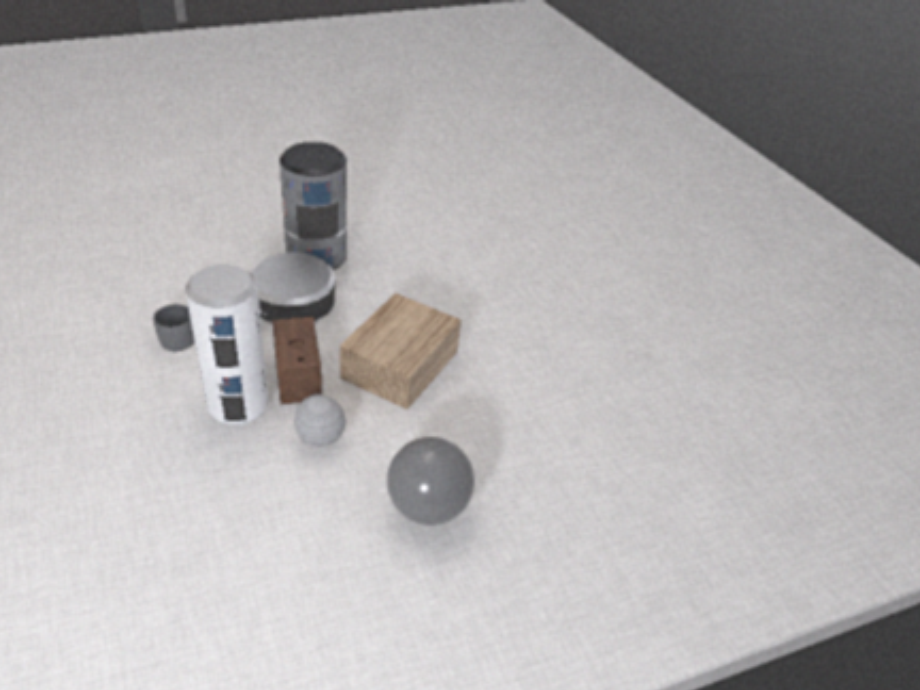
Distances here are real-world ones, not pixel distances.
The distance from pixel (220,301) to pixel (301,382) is 12.3 cm.
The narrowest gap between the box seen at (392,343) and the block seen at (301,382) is 1.8 cm.
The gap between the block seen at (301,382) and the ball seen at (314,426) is 2.3 cm.
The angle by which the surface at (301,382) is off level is 90°.
